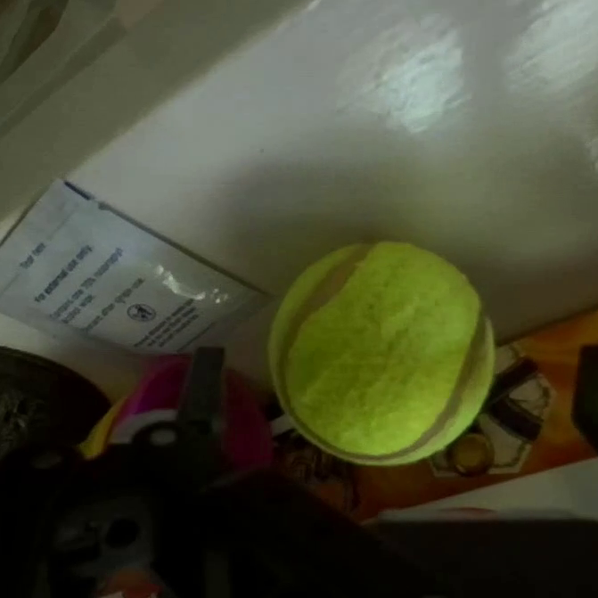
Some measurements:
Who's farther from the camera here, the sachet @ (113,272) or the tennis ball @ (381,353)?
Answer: The sachet.
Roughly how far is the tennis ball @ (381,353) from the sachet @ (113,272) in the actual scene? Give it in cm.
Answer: ~8.9 cm.
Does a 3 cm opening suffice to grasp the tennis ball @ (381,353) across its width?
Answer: No.
